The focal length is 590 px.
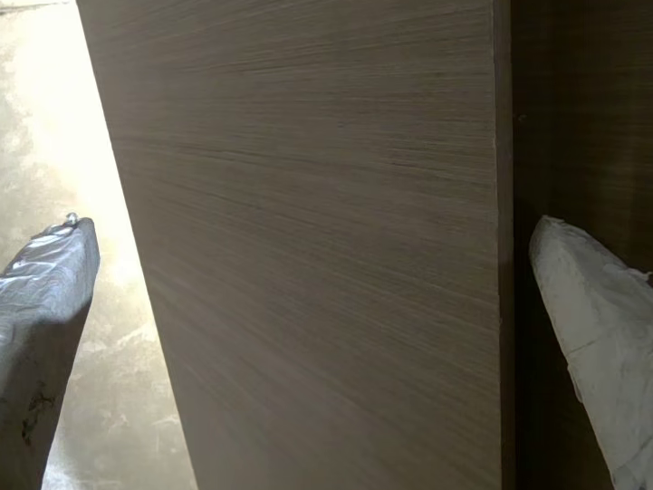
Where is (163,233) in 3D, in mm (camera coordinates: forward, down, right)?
(292, -6, -84)

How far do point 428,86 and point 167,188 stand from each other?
0.173 m

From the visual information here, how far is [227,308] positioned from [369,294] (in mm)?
103

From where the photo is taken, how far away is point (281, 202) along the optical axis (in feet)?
0.617

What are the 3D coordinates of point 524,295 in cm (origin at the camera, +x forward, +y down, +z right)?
(13.9, 1.2, 4.5)

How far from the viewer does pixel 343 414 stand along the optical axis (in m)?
0.194

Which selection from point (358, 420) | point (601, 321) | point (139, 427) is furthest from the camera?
point (139, 427)

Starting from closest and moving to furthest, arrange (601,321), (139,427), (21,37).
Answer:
1. (601,321)
2. (21,37)
3. (139,427)

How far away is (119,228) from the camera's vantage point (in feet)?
1.829

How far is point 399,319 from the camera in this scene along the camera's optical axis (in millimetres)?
156

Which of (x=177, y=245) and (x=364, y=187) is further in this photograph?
(x=177, y=245)

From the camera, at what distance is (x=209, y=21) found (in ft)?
0.648

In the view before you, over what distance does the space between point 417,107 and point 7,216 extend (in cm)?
46.7

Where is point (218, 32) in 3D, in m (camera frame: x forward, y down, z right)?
(0.194, -0.071, -0.036)

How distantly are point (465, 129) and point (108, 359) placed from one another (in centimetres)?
52.9

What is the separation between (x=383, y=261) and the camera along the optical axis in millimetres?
155

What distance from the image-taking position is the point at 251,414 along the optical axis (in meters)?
0.260

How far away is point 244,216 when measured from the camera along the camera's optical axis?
0.693 ft

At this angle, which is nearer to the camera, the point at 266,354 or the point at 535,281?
the point at 535,281

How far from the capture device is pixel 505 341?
5.23 inches

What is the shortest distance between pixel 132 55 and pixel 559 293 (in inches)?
8.75

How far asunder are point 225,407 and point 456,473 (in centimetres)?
15.9

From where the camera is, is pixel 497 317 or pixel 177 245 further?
pixel 177 245
